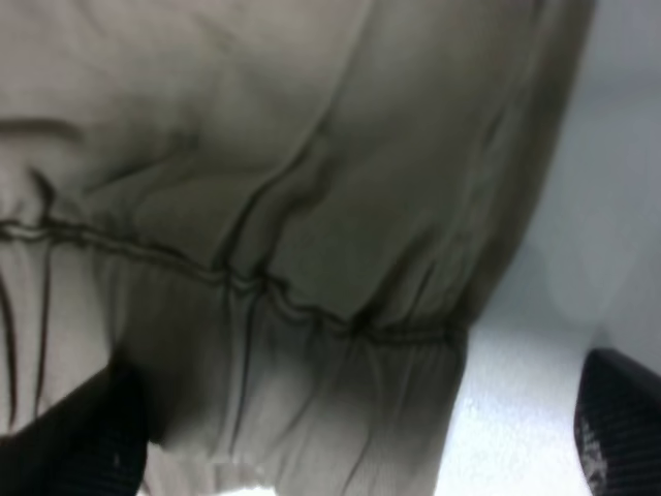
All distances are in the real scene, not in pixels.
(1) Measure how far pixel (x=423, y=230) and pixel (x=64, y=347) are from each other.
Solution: 6.9cm
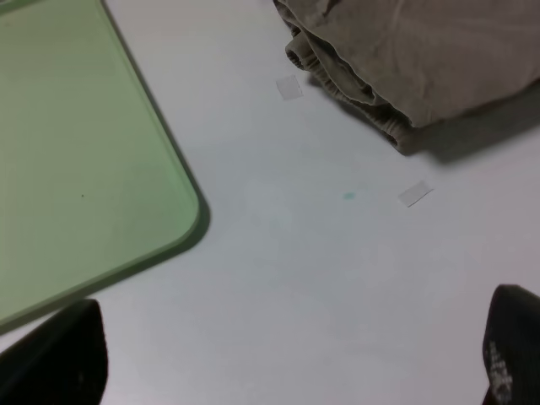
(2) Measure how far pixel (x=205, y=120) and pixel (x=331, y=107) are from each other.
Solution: 11.4cm
